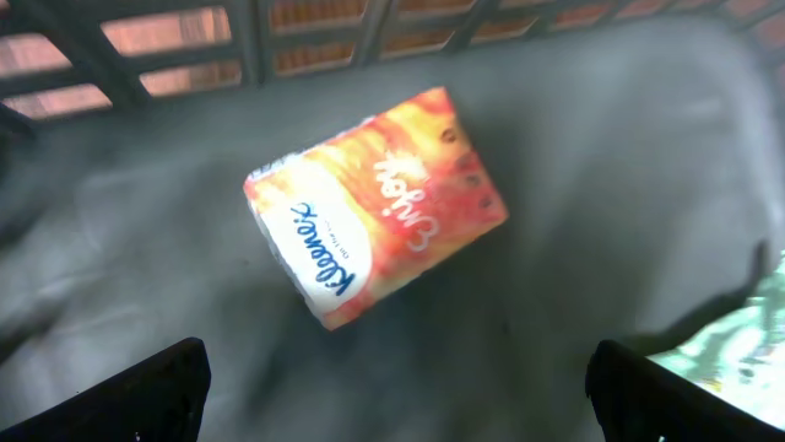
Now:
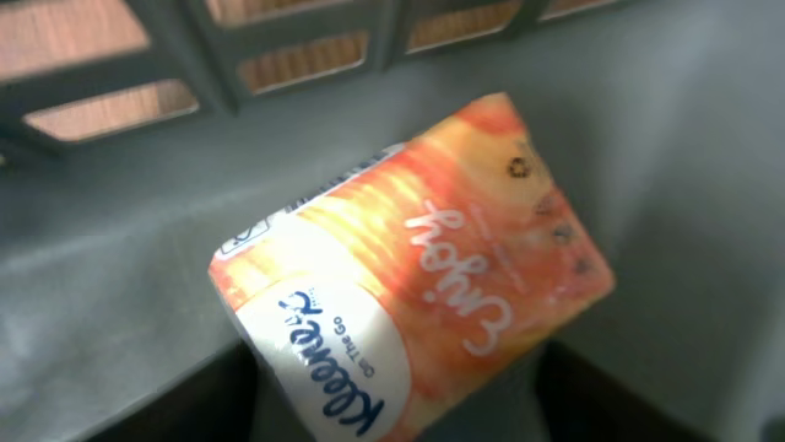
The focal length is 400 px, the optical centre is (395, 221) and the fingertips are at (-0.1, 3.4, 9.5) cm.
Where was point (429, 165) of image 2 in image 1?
[391, 130]
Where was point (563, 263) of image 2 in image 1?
[473, 198]
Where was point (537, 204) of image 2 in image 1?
[459, 160]
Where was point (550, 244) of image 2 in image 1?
[465, 186]
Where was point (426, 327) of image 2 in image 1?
[383, 231]
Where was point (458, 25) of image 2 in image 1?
[414, 41]
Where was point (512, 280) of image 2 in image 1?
[440, 207]
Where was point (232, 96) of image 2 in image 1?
[263, 74]
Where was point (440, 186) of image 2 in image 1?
[397, 143]
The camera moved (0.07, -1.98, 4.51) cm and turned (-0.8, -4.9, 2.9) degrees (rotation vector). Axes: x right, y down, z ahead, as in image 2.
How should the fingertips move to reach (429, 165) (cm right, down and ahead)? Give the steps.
Same point in image 1: (391, 130)
Lens distortion: small
With the camera's turn undone = (391, 130) rotated by (0.8, 4.9, -2.9) degrees = (421, 123)
Parallax in y = 123 − 165 = -42 px
Pixels from centre = 123 − 221 = -98 px
Depth = (focal length × move down − pixels from centre × move ahead) / parallax = (400 × (-1.98) − (-98) × 4.51) / (-42) = (-792 − (-441.98)) / (-42) = -350.02 / (-42) = 8.3 cm
Right of the camera = (x − centre x) × depth / focal length = (429 − 395) × 8.3 / 400 = 0.7 cm
Down from the camera = (y − centre y) × depth / focal length = (165 − 221) × 8.3 / 400 = -1.2 cm
From the fingertips = (right, down, depth) − fingertips = (0.7, -1.2, 8.3) − (-0.1, 3.4, 9.5) = (0.8, -4.6, -1.2) cm
If I closed now, would that point be between the fingertips? no
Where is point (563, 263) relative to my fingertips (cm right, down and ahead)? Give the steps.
Same point in image 1: (473, 198)
Lens distortion: small
With the camera's turn undone = (473, 198) rotated by (0.8, 4.9, -2.9) degrees = (508, 187)
Parallax in y = 187 − 263 = -76 px
Pixels from centre = 187 − 221 = -34 px
Depth = (focal length × move down − pixels from centre × move ahead) / parallax = (400 × (-1.98) − (-34) × 4.51) / (-76) = (-792 − (-153.34)) / (-76) = -638.66 / (-76) = 8.4 cm
Right of the camera = (x − centre x) × depth / focal length = (563 − 395) × 8.4 / 400 = 3.5 cm
Down from the camera = (y − centre y) × depth / focal length = (263 − 221) × 8.4 / 400 = 0.9 cm
From the fingertips = (right, down, depth) − fingertips = (3.5, 0.9, 8.4) − (-0.1, 3.4, 9.5) = (3.6, -2.5, -1.1) cm
If I closed now, would that point be between the fingertips? no
